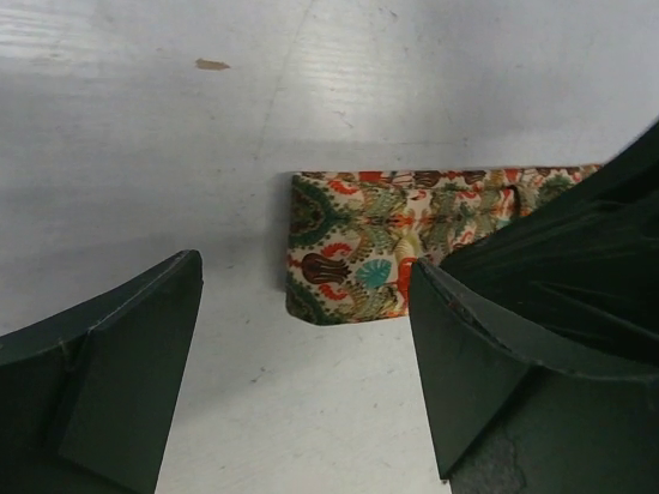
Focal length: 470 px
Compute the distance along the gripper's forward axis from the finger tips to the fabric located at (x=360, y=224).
~2.8 cm
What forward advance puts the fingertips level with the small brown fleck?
~6.4 cm
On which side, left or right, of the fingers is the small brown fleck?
left
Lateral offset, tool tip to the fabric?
2.0 cm to the right
